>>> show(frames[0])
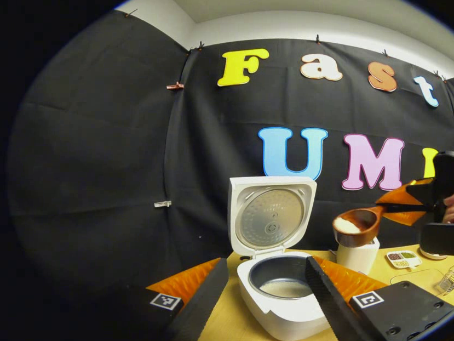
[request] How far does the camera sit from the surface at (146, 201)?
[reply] 79.7 cm or so.
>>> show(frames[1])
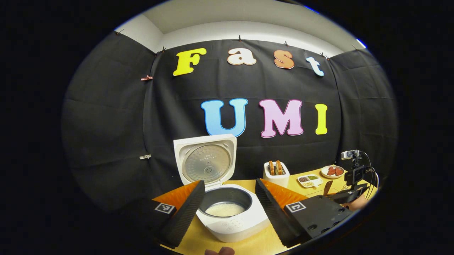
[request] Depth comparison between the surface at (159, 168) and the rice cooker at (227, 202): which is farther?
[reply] My answer is the surface at (159, 168).
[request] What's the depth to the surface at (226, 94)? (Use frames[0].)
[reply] Roughly 88.3 cm.
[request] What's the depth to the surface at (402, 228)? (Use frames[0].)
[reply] That's 51.6 cm.
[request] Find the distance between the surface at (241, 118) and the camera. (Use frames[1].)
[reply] The surface at (241, 118) sits about 77.6 cm away.
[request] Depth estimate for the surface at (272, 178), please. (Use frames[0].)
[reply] Its depth is about 40.0 cm.
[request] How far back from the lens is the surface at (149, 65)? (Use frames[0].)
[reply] Close to 73.0 cm.
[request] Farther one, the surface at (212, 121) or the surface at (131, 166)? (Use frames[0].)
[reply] The surface at (212, 121) lies farther out.
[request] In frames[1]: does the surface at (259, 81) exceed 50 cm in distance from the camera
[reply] Yes.
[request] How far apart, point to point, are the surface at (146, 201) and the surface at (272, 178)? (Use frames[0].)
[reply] It's about 66.8 cm.
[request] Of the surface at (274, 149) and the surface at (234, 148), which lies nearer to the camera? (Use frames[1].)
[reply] The surface at (234, 148) is the nearer one.
